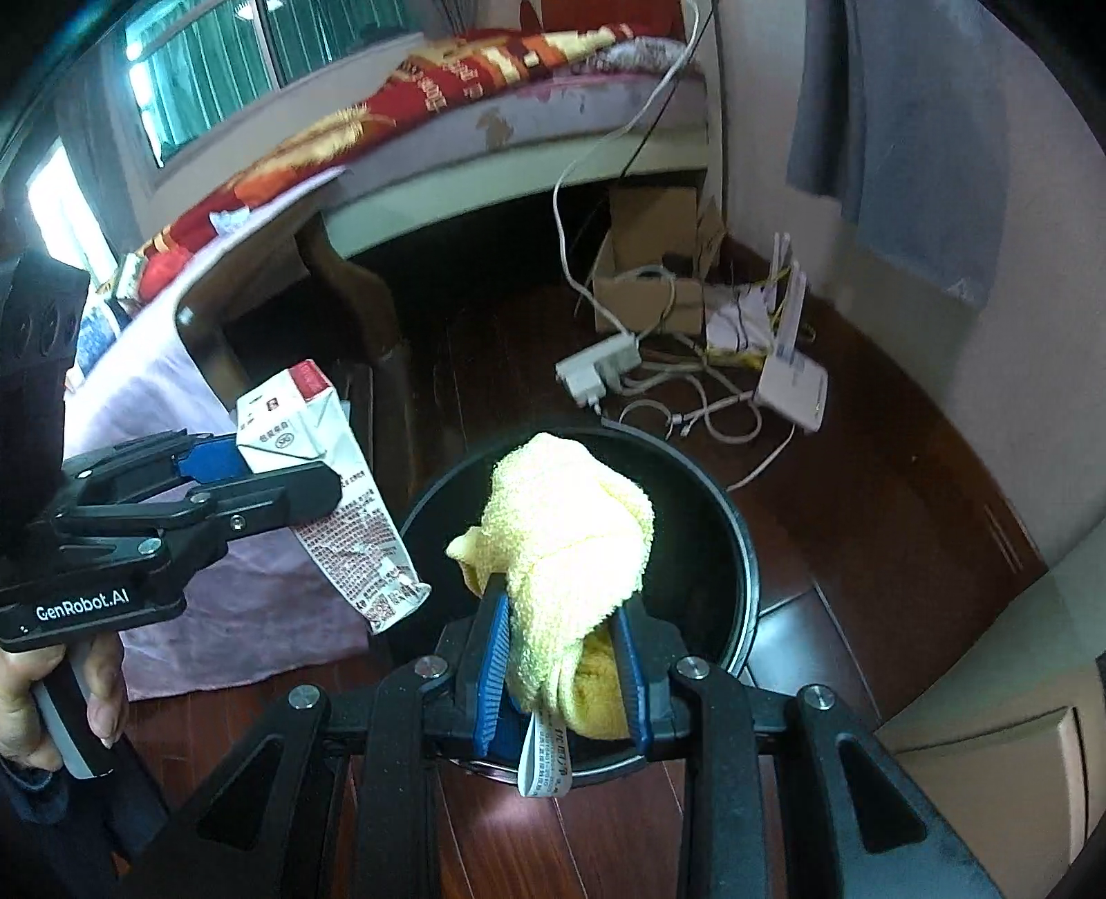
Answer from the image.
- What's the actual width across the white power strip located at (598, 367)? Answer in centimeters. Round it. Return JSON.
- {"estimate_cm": 8}
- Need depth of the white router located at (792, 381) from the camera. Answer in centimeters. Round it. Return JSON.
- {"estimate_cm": 57}
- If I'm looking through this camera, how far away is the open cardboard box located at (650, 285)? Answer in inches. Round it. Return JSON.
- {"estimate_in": 26}
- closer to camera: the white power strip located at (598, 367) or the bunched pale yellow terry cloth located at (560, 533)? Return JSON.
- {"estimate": "bunched pale yellow terry cloth"}
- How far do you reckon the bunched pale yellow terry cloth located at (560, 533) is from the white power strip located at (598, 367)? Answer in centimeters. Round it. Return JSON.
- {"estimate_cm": 57}
